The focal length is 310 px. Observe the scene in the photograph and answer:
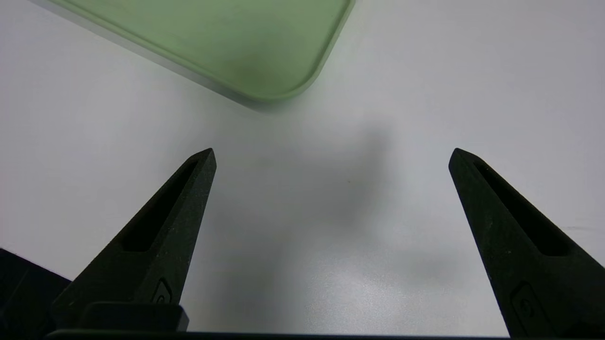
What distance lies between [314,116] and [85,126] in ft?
0.465

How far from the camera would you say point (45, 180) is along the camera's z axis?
18.2 centimetres

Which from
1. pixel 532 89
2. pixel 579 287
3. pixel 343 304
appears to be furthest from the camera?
pixel 532 89

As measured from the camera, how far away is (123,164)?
18.6 centimetres

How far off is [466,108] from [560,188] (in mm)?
84

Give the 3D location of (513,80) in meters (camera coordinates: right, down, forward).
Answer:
(0.145, -0.064, 0.212)

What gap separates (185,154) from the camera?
0.621 ft

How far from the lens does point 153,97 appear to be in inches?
7.57

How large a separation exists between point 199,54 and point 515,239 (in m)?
0.193

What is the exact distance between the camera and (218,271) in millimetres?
183

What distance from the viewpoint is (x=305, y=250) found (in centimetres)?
18.8

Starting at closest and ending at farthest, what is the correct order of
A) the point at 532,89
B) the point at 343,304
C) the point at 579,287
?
the point at 579,287
the point at 343,304
the point at 532,89

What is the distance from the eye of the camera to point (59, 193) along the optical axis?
0.596 ft

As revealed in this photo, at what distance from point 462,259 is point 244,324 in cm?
14.1

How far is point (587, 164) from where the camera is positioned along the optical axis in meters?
0.209

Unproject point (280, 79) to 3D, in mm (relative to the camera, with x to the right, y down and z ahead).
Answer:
(-16, -60, 198)

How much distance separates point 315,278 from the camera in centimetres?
18.6

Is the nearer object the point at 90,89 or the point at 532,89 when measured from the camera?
the point at 90,89

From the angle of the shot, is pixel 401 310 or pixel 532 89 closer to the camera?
pixel 401 310

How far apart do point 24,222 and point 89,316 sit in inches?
7.00

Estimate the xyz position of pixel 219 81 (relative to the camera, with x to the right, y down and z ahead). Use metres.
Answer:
(-0.054, -0.057, 0.192)
